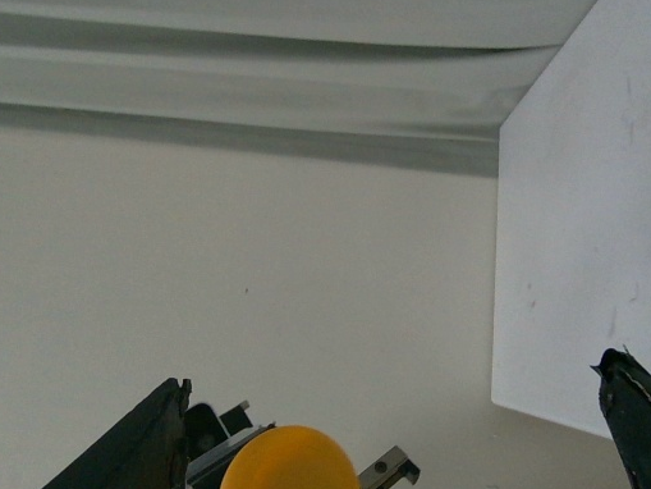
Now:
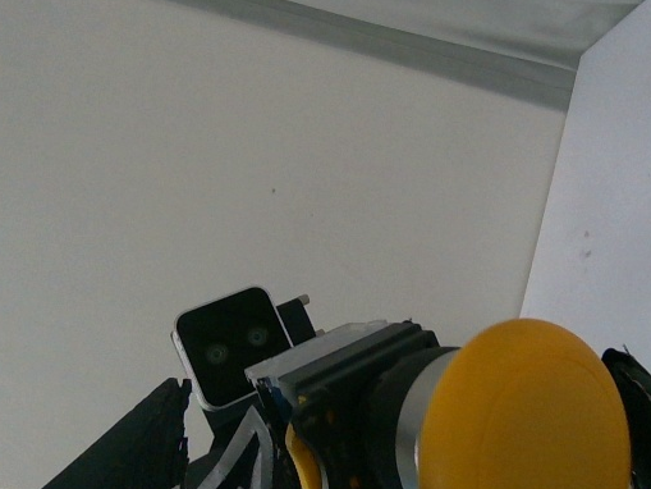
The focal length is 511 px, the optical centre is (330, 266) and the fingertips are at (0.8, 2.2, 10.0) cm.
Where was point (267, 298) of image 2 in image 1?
[212, 412]
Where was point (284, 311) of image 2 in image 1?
[228, 418]
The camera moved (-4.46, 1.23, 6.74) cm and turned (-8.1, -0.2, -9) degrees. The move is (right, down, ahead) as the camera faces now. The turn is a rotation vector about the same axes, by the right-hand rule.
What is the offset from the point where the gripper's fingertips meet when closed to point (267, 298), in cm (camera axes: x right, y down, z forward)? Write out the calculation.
In image 1: (212, 412)
Lens distortion: small
Corrected for the turn = (212, 412) rotated by (8.1, 0.2, 9) degrees = (202, 317)
Disparity in x = 202 − 267 = -65 px
Pixels from centre = 202 − 330 = -128 px
Depth = (focal length × move right − pixels from centre × move ahead) ÷ disparity = (511 × (-4.46) − (-128) × 6.74) ÷ (-65) = (-2279.06 − (-862.72)) ÷ (-65) = -1416.34 ÷ (-65) = 21.8 cm
Right of the camera = (x − centre x) × depth ÷ focal length = (267 − 330) × 21.8 ÷ 511 = -2.7 cm
Down from the camera = (y − centre y) × depth ÷ focal length = (298 − 266) × 21.8 ÷ 511 = 1.4 cm
From the fingertips = (right, down, depth) − fingertips = (-2.7, 1.4, 21.8) − (0.8, 2.2, 10.0) = (-3.5, -0.8, 11.8) cm
If I closed now, would that point be between the fingertips? no
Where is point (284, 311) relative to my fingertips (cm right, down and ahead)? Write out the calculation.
In image 1: (228, 418)
Lens distortion: small
Corrected for the turn = (228, 418) rotated by (8.1, 0.2, 9) degrees = (216, 325)
Disparity in x = 216 − 284 = -68 px
Pixels from centre = 216 − 330 = -114 px
Depth = (focal length × move right − pixels from centre × move ahead) ÷ disparity = (511 × (-4.46) − (-114) × 6.74) ÷ (-68) = (-2279.06 − (-768.36)) ÷ (-68) = -1510.7 ÷ (-68) = 22.2 cm
Right of the camera = (x − centre x) × depth ÷ focal length = (284 − 330) × 22.2 ÷ 511 = -2.0 cm
Down from the camera = (y − centre y) × depth ÷ focal length = (311 − 266) × 22.2 ÷ 511 = 2.0 cm
From the fingertips = (right, down, depth) − fingertips = (-2.0, 2.0, 22.2) − (0.8, 2.2, 10.0) = (-2.8, -0.2, 12.2) cm
If I closed now, would that point be between the fingertips? no
